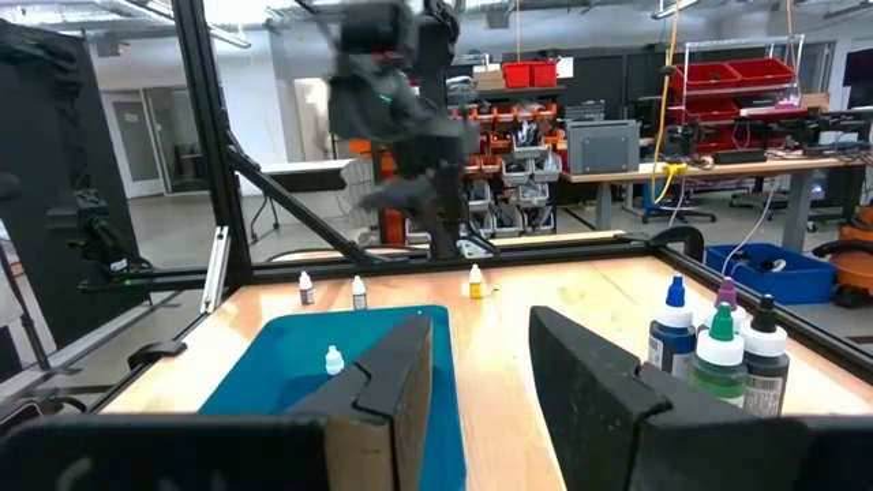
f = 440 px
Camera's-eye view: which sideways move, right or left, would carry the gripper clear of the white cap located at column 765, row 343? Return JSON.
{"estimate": "left"}

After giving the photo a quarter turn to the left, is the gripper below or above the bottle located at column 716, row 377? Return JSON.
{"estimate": "below"}

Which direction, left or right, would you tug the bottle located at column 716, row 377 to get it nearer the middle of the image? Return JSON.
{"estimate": "left"}

